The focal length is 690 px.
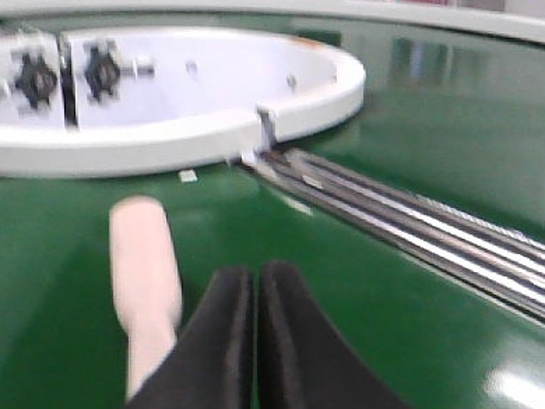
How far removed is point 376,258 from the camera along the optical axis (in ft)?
1.76

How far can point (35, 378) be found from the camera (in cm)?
40.3

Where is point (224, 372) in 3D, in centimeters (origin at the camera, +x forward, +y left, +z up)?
(8.5, 0.6, -2.0)

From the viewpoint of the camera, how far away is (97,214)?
0.60 meters

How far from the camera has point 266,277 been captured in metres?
0.11

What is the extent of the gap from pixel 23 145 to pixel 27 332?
0.27m

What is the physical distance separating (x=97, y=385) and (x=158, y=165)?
1.027 feet

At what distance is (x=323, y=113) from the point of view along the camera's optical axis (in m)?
0.79

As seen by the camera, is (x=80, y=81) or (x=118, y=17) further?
(x=118, y=17)

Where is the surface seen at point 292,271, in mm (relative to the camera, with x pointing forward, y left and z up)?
(112, -3, -11)

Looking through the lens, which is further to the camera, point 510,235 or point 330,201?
point 330,201

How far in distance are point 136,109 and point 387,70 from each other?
436 millimetres

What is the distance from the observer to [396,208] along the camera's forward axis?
62.3 centimetres

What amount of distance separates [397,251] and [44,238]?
0.28 meters

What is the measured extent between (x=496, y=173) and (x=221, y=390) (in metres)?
0.67

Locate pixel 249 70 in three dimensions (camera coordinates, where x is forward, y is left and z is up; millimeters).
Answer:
(1154, 38, 227)

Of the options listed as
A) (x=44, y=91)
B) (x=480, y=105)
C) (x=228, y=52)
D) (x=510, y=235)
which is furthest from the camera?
(x=228, y=52)

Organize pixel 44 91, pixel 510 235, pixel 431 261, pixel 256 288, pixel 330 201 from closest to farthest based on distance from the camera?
pixel 256 288, pixel 431 261, pixel 510 235, pixel 330 201, pixel 44 91

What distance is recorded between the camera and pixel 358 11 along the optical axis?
158.7 cm

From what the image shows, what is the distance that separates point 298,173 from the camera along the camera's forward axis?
69.5 cm

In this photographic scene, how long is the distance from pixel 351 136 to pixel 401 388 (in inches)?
17.65

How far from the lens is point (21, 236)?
557mm

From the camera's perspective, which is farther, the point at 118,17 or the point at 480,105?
the point at 118,17
